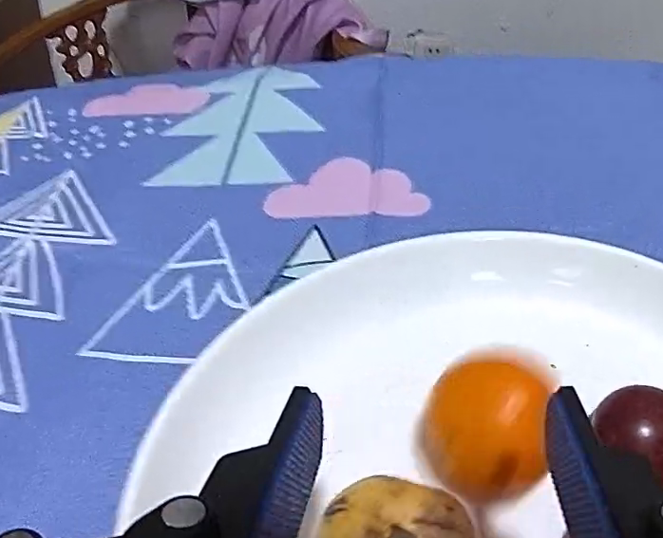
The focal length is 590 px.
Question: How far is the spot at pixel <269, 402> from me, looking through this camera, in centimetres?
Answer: 20.5 cm

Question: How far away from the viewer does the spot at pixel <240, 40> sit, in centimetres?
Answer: 87.4 cm

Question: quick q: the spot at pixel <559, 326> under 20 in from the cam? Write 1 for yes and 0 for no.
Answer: 1

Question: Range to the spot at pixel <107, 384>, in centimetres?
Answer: 23.5 cm

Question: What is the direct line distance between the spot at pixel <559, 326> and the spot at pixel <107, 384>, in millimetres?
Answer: 192 mm

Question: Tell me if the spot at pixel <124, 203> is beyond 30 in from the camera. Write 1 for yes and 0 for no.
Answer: 0

